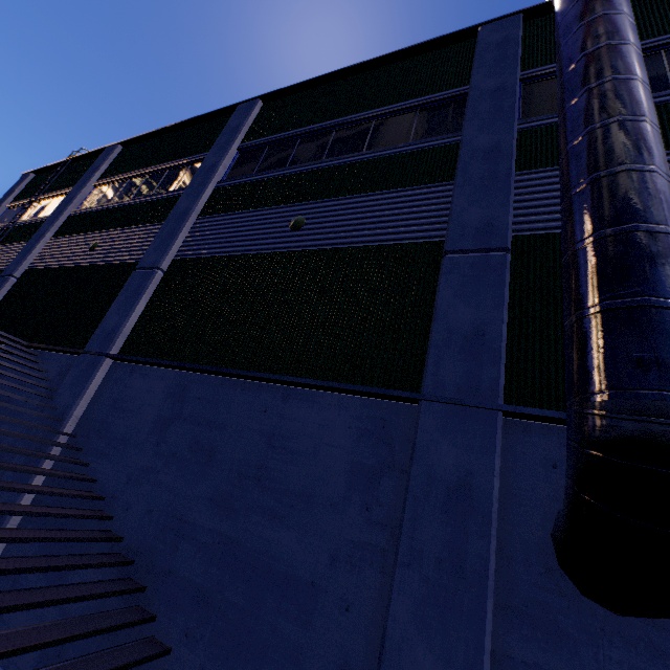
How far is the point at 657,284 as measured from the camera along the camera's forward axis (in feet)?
9.32

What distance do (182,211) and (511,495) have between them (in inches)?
399

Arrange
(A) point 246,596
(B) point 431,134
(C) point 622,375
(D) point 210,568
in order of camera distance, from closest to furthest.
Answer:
(C) point 622,375 < (A) point 246,596 < (D) point 210,568 < (B) point 431,134

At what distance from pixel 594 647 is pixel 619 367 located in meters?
2.55

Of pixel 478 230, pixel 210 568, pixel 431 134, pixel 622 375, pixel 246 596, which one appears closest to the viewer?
pixel 622 375

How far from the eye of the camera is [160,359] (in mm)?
7109

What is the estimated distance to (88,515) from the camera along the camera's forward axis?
522 centimetres

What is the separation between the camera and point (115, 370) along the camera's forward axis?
7.50 meters

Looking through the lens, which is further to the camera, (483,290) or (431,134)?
(431,134)

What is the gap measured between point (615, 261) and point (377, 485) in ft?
11.6

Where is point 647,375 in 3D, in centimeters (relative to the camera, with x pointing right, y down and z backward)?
(237, 31, -254)

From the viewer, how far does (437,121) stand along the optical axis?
781 centimetres

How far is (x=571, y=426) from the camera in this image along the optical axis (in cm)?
292

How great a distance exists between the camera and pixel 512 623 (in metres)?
3.26

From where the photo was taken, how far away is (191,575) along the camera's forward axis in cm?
463

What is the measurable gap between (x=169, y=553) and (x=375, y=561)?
312 cm

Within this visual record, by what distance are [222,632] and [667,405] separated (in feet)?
17.2

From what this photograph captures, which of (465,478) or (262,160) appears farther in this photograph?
(262,160)

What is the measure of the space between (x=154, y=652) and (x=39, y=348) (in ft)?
27.1

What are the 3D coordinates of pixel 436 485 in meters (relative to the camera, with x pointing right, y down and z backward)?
(1.17, 1.74, -3.88)

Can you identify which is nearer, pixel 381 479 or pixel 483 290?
pixel 381 479

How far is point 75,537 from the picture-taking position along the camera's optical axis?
185 inches

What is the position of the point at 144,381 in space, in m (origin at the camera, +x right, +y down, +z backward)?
(-3.94, 0.97, -6.95)
